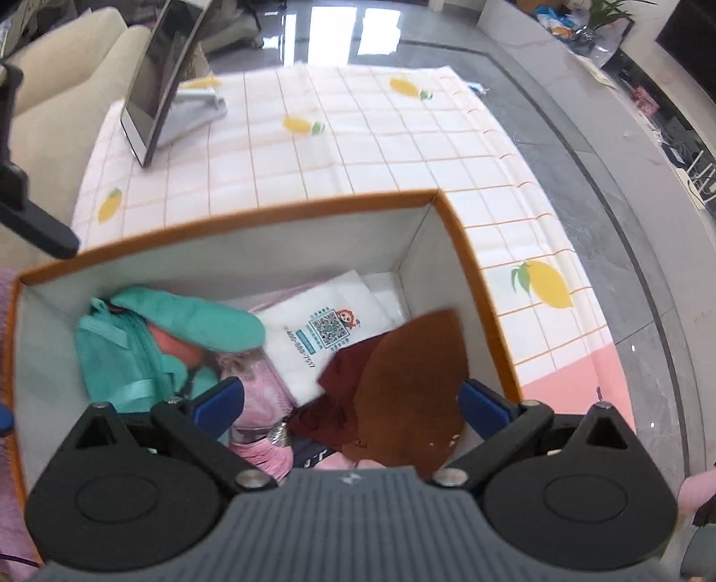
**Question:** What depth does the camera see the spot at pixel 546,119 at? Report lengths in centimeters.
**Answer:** Around 114 cm

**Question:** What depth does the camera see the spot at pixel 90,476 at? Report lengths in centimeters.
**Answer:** Around 5 cm

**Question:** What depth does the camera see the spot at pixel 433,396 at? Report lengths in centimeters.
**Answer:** Around 21 cm

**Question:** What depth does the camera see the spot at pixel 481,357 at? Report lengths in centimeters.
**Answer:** Around 18 cm

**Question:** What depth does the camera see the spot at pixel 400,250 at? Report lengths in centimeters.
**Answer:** Around 26 cm

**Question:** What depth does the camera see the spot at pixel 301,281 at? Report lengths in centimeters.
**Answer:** Around 27 cm

